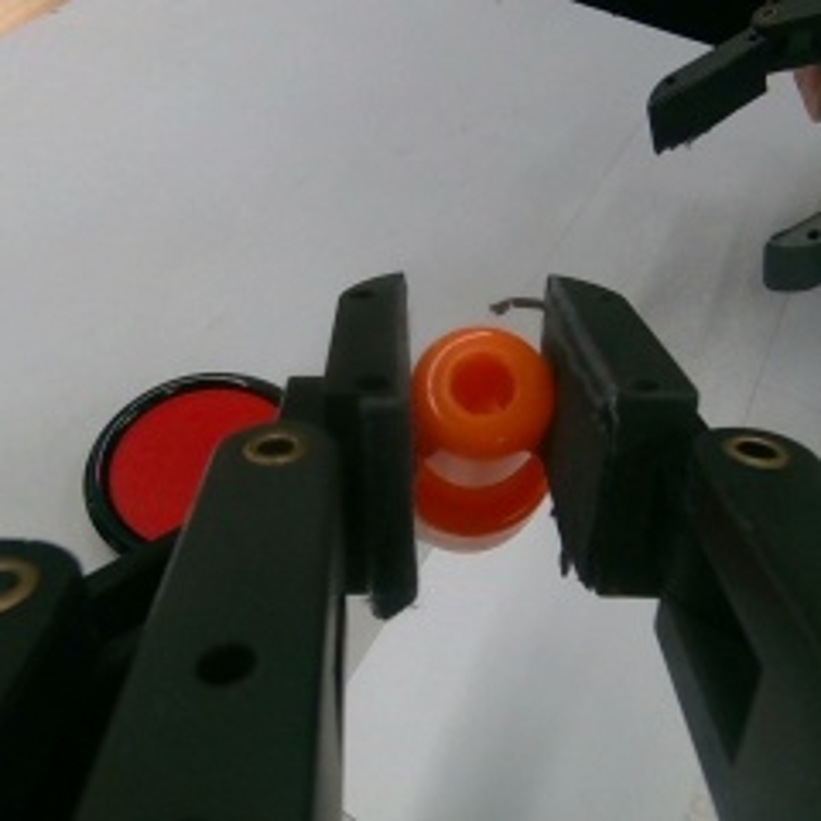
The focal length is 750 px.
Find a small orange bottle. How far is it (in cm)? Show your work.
Position in the image: (480, 388)
Edge pixels: (482, 330), (482, 549)
Apparent span = 549 − 330 = 219 px
Actual span ≈ 3.3 cm
Distance from the camera = focal length × actual span ÷ apparent span = 750 × 3.3 ÷ 219 = 11.3 cm
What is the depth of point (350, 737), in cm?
18.5
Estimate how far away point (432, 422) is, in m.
0.103
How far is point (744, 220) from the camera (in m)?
0.330
